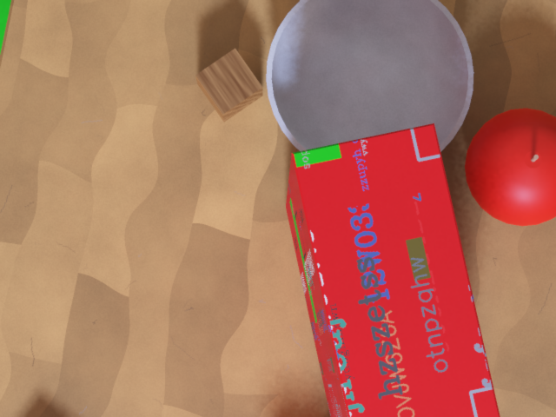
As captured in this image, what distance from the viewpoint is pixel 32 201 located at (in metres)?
0.922

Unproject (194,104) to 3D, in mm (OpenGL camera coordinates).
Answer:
(-48, 59, -929)

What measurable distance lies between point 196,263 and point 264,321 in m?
0.050

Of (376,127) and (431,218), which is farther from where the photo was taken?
(376,127)

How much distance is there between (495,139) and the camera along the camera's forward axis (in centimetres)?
87.5

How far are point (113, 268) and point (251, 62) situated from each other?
142 mm

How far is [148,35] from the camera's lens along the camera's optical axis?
3.062 ft

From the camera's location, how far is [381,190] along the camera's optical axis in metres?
0.707

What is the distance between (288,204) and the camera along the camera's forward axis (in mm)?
867

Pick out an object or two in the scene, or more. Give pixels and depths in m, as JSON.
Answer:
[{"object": "bowl", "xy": [368, 70], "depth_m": 0.928}]

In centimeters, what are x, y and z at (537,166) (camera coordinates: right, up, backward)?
(13.8, 2.2, -86.6)

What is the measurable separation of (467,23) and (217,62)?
149 mm

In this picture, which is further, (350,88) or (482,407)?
(350,88)

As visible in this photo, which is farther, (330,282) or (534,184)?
(534,184)

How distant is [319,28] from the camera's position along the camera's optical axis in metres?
0.923

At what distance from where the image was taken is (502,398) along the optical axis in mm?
912

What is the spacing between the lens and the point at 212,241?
92.1 cm

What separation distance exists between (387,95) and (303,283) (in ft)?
0.396
